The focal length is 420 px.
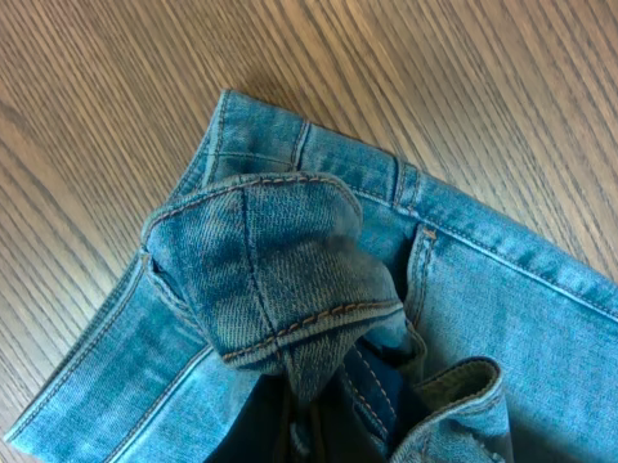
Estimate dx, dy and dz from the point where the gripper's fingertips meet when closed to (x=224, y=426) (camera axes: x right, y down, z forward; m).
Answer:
(-0.040, 0.066, 0.117)

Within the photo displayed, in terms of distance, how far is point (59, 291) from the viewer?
212mm

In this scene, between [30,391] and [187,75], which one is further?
[30,391]

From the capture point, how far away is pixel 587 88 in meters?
0.193

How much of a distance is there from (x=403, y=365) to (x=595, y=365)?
9.6 centimetres

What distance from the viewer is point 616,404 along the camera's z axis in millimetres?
212

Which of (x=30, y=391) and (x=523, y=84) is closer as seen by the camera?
(x=523, y=84)

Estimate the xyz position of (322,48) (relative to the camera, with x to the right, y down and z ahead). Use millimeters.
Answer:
(6, -85, 193)

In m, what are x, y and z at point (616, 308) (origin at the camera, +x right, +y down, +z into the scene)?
(0.150, 0.037, 0.205)

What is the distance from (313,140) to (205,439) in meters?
0.161

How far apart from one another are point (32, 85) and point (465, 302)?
0.235 meters

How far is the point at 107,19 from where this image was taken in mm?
193

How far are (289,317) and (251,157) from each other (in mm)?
126

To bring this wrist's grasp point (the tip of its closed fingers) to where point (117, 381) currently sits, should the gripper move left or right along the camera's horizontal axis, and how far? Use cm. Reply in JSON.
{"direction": "left", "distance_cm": 9.6}

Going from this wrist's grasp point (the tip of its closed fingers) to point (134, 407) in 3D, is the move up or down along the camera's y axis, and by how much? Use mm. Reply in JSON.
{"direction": "down", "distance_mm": 57}

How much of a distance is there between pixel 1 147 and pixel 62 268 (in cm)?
6.6

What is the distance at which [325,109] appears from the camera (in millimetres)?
197

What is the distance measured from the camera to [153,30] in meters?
0.193

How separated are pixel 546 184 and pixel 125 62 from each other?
208 millimetres

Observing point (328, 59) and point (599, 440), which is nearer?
point (328, 59)

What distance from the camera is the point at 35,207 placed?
0.206 metres

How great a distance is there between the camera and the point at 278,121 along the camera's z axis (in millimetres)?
196

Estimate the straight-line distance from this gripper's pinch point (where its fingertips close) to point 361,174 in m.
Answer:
0.122

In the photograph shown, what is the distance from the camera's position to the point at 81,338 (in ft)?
0.697

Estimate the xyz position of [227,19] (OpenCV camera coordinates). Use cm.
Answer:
(-3.8, -9.8, 19.2)
